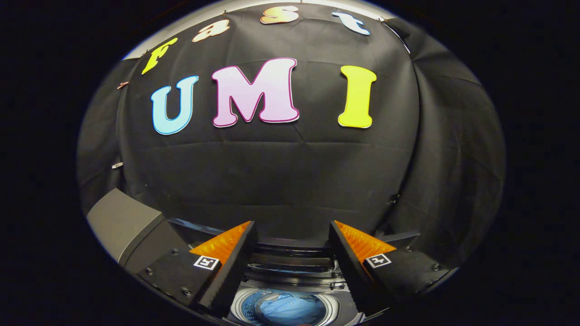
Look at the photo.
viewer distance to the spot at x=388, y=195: 0.68 m
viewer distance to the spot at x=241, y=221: 0.70 m
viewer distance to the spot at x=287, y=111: 0.53 m
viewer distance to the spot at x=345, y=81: 0.48 m
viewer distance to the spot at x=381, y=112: 0.53 m
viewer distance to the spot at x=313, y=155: 0.59 m
